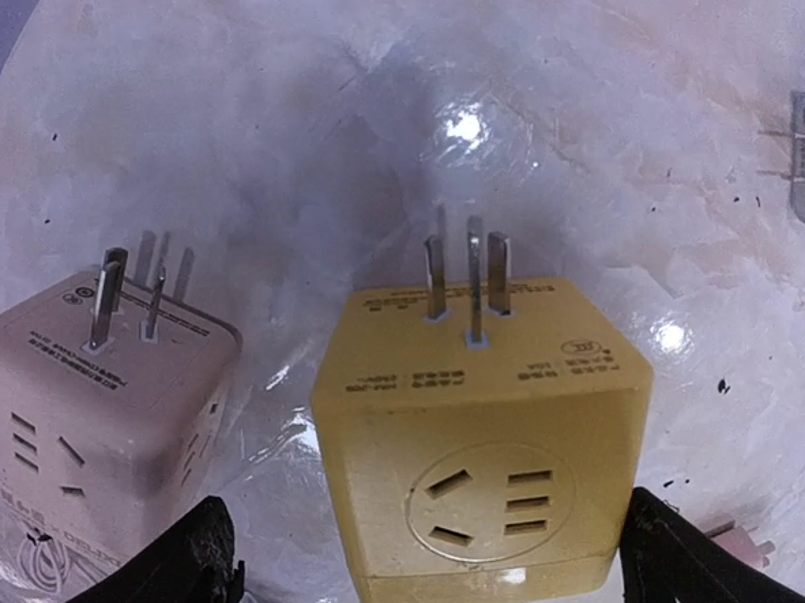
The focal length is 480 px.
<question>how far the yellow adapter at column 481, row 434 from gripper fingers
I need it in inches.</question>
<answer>1.3</answer>
